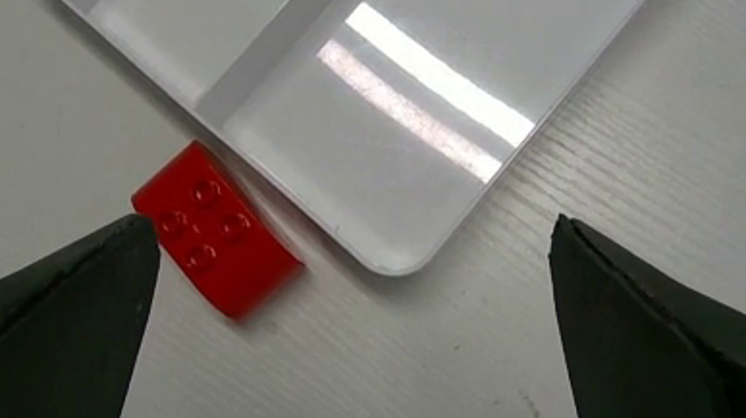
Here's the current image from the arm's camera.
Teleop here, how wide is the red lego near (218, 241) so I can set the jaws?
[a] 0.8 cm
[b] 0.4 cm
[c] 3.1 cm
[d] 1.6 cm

c

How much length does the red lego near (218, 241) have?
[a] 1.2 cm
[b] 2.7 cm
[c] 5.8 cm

c

